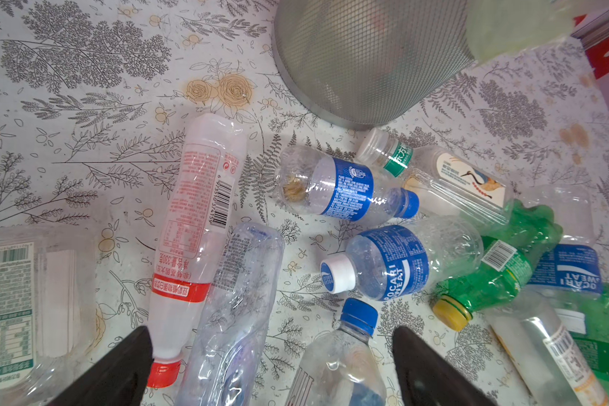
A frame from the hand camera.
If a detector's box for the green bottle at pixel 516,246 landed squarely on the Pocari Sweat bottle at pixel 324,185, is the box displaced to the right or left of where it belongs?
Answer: Left.
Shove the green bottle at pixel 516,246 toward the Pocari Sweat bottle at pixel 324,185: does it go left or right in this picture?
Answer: Left.
